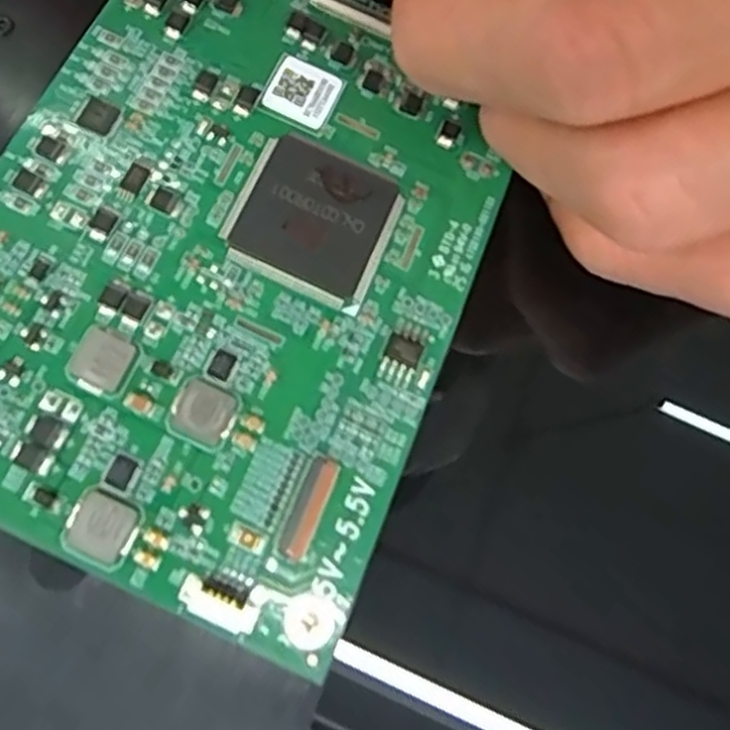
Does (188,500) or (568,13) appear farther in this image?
(188,500)

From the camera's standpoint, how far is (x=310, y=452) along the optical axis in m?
0.10

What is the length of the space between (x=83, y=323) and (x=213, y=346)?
0.059ft

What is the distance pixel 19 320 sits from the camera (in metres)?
0.10

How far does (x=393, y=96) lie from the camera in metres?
0.11

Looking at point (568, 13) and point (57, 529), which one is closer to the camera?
point (568, 13)

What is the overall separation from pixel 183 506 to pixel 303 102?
0.201 feet

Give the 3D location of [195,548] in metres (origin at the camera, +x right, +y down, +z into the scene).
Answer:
(-0.021, 0.022, 0.098)

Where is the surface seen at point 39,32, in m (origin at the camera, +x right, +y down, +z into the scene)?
(-0.053, -0.053, 0.109)

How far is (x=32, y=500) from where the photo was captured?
9.5cm

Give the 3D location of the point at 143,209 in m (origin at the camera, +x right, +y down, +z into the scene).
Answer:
(-0.032, -0.022, 0.103)

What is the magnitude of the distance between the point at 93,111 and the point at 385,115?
0.148 ft

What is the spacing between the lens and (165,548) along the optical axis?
0.319 ft

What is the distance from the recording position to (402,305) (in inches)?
4.28

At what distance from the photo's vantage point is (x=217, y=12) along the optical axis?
4.36 inches

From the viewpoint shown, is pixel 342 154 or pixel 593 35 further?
pixel 342 154

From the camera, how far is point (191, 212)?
105 mm

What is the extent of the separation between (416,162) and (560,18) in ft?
0.14

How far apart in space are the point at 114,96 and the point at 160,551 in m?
0.07

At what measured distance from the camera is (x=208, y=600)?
9.7 cm
